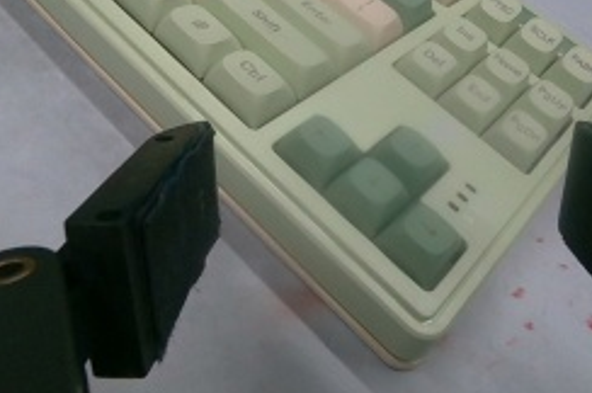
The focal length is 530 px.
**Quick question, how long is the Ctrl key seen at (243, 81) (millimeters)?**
23 mm.

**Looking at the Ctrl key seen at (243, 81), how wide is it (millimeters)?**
16 mm.

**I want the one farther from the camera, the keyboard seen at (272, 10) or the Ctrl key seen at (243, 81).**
The keyboard.

